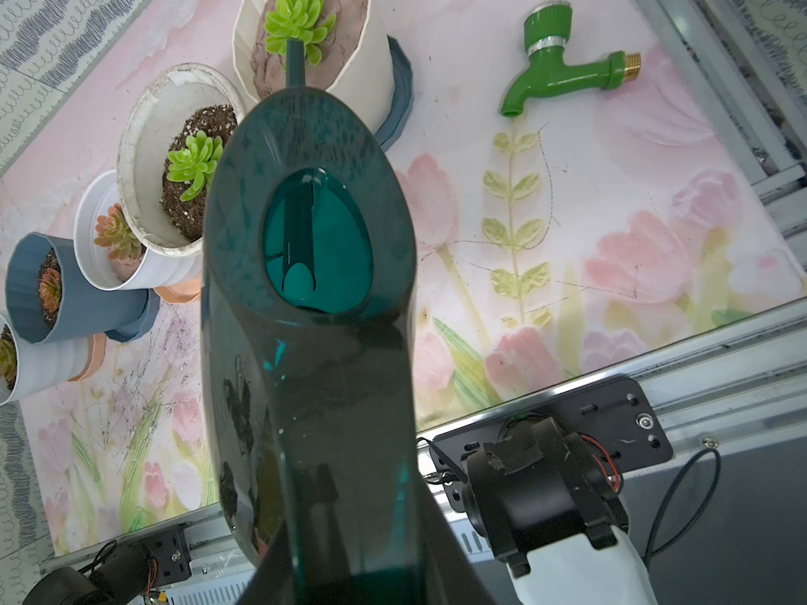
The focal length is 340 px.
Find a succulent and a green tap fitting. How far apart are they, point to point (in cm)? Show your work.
Succulent: pixel (193, 160), depth: about 32.4 cm
Green tap fitting: pixel (550, 78), depth: about 31.0 cm
Gap in the image plane: about 34.0 cm
Depth gap = 32.4 - 31.0 = 1.4 cm
Straight-line distance = sqrt(gap in the image plane^2 + depth gap^2) = sqrt(34.0^2 + 1.4^2) = 34.0 cm
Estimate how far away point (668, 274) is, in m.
0.295
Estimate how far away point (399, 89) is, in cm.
36.5
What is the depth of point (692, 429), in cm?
28.9
